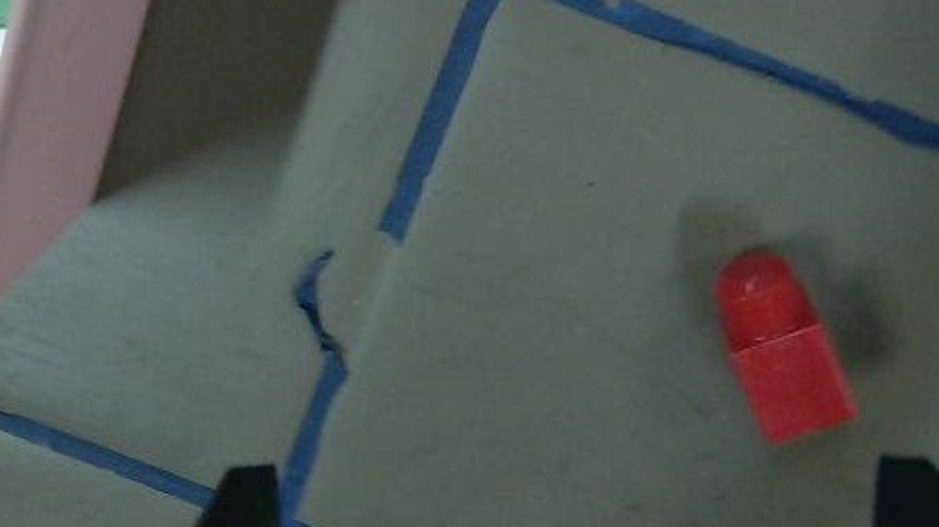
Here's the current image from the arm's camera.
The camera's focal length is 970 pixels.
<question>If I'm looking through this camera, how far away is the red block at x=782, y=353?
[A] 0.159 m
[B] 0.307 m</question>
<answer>B</answer>
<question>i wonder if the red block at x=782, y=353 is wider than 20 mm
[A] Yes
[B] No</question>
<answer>A</answer>
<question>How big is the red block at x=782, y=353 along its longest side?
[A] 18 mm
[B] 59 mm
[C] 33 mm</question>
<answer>B</answer>
